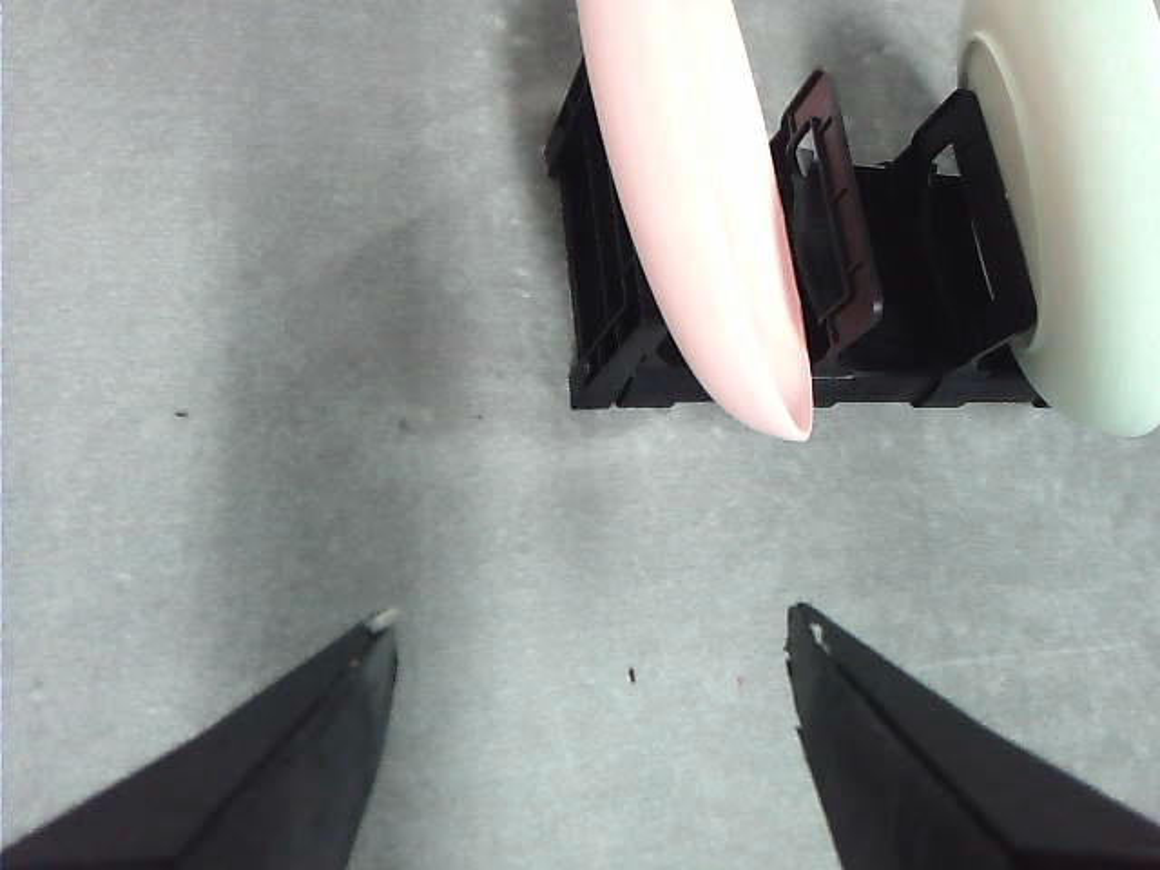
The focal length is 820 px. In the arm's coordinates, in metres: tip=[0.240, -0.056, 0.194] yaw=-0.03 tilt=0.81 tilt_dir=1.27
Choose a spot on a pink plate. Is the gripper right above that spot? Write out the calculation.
Pink plate: pixel (678, 109)
Where the gripper would land: (455, 728)
Gap right in the picture ≈ 0.024 m
Gap up in the picture ≈ 0.127 m
Picture right, in the arm's axes = (cos(yaw), sin(yaw)) = (cos(-0.03), sin(-0.03)) = (1.000, -0.030)
Picture up, in the arm's axes = (-sin(yaw), cos(yaw)) = (0.030, 1.000)
Move = gap right × picture right + gap up × picture up = 0.024 × (1.000, -0.030) + 0.127 × (0.030, 1.000) = (0.028, 0.126) m
New position = tip + move = (0.240, -0.056) + (0.028, 0.126) = (0.268, 0.070) m
Length of the move = √(0.028² + 0.126²) = 0.129 m
Lined up (within 0.02 m)? 0.129 ≥ 0.02, so no
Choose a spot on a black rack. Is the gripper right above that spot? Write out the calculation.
Black rack: pixel (908, 252)
Where the gripper would land: (455, 728)
Gap right in the picture ≈ 0.188 m
Gap up in the picture ≈ 0.206 m
Picture right, in the arm's axes = (cos(yaw), sin(yaw)) = (cos(-0.03), sin(-0.03)) = (1.000, -0.030)
Picture up, in the arm's axes = (-sin(yaw), cos(yaw)) = (0.030, 1.000)
Move = gap right × picture right + gap up × picture up = 0.188 × (1.000, -0.030) + 0.206 × (0.030, 1.000) = (0.194, 0.200) m
New position = tip + move = (0.240, -0.056) + (0.194, 0.200) = (0.434, 0.144) m
Length of the move = √(0.194² + 0.200²) = 0.279 m
Lined up (within 0.02 m)? 0.279 ≥ 0.02, so no
